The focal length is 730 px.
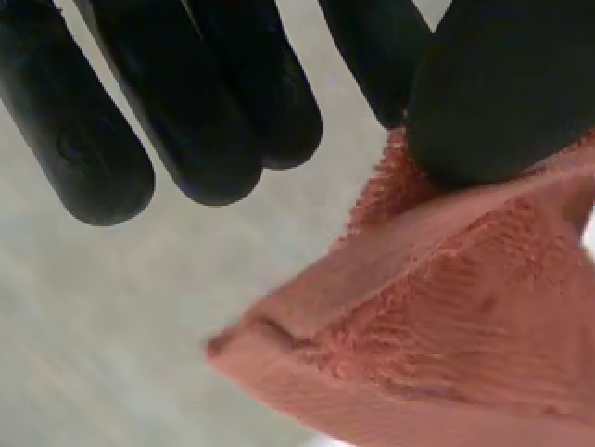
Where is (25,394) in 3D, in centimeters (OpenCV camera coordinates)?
(-23.1, 14.5, 61.9)

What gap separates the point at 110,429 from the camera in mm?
626

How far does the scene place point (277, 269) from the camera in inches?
24.84

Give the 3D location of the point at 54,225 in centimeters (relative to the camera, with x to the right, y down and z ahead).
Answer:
(-20.4, 0.1, 61.3)

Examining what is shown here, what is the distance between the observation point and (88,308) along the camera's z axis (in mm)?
619

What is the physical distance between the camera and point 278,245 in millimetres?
630

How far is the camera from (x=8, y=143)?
0.61 m

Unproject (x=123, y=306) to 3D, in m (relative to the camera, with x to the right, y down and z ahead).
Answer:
(-0.148, 0.071, 0.621)

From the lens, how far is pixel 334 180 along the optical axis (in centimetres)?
63.1

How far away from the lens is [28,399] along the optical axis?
61.9 centimetres

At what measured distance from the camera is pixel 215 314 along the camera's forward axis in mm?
628

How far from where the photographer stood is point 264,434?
25.10 inches
